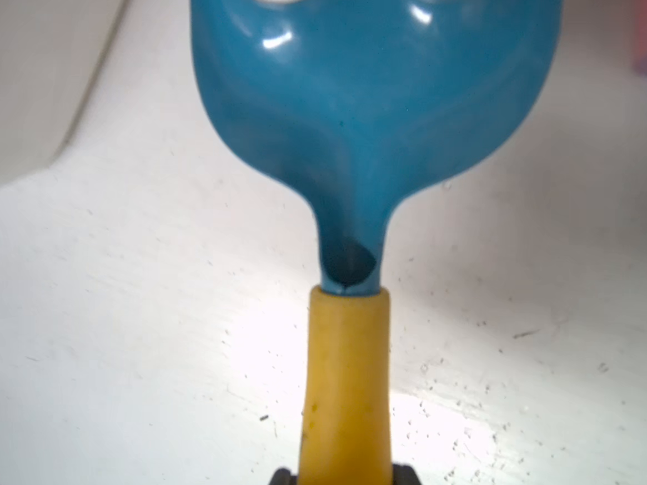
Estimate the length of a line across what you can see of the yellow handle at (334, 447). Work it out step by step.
True size ≈ 1.9 cm
Endpoints: (301, 447), (389, 449)
Size in pixels = √((389 - 301)² + (449 - 447)²) = 88 px
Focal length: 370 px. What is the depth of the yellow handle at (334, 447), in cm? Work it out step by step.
Depth = focal length × true size / size in pixels = 370 × 1.9 / 88 = 8.0 cm
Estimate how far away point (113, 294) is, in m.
0.201
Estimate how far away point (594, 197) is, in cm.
14.7
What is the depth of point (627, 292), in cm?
14.9
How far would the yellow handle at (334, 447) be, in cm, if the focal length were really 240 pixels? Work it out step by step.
Depth = focal length × true size / size in pixels = 240 × 1.9 / 88 = 5.2 cm
